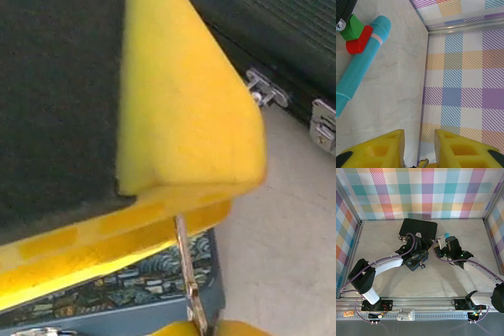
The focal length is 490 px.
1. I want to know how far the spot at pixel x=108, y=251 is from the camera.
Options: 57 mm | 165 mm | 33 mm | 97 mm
97 mm
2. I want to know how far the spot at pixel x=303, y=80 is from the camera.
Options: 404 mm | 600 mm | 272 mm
272 mm
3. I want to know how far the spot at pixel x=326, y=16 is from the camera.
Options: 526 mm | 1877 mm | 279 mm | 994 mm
279 mm
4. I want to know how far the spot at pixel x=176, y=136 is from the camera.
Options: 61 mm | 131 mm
61 mm
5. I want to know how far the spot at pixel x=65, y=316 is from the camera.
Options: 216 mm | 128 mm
216 mm
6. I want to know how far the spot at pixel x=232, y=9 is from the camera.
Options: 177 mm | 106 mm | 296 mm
296 mm
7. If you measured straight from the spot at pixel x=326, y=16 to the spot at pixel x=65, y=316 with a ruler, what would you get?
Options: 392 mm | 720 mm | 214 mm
214 mm
